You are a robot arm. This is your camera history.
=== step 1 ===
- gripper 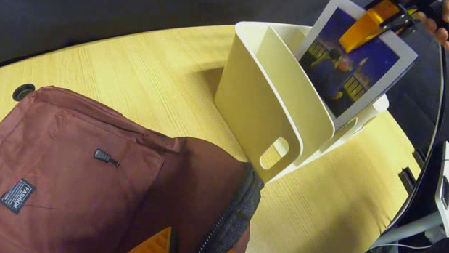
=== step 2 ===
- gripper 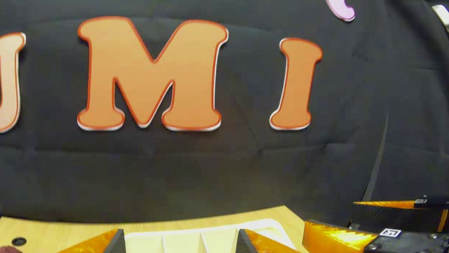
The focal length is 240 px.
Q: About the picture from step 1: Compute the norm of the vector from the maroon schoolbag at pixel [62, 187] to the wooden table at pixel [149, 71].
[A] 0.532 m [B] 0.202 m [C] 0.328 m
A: C
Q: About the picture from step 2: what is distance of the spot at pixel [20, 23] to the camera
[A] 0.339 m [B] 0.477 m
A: A
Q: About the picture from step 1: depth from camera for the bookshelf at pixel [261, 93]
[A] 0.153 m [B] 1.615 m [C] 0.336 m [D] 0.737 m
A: C
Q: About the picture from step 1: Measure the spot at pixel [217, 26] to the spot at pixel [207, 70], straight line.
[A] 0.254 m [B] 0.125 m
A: A
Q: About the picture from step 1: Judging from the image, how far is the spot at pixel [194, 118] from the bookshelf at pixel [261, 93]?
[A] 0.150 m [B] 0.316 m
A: A
